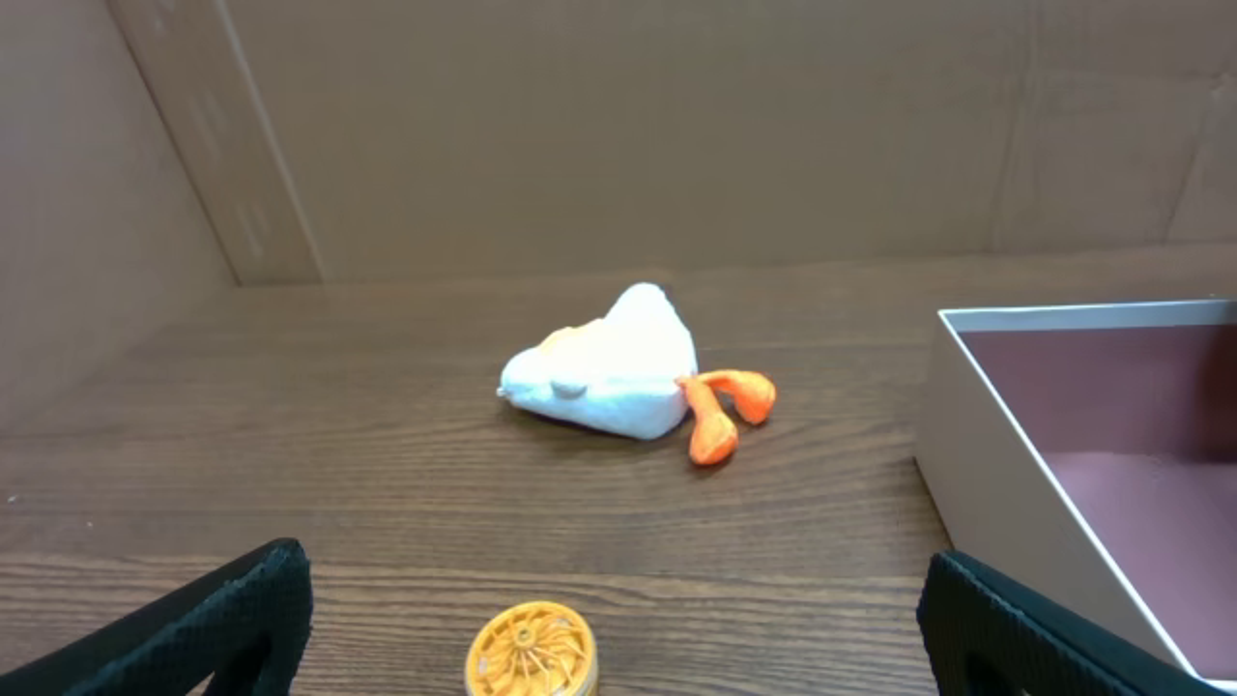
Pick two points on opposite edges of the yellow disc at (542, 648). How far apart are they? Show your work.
Actual span ≈ 4.9 cm
Edges: (472, 648), (594, 648)
Apparent span = 594 - 472 = 122 px
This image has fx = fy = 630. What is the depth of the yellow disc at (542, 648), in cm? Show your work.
Depth = focal length · actual span / apparent span = 630 · 4.9 / 122 = 25.3 cm
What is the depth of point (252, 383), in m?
0.498
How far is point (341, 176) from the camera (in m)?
0.611
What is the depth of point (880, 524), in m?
0.311
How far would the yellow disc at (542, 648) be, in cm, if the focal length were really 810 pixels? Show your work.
Depth = focal length · actual span / apparent span = 810 · 4.9 / 122 = 32.5 cm
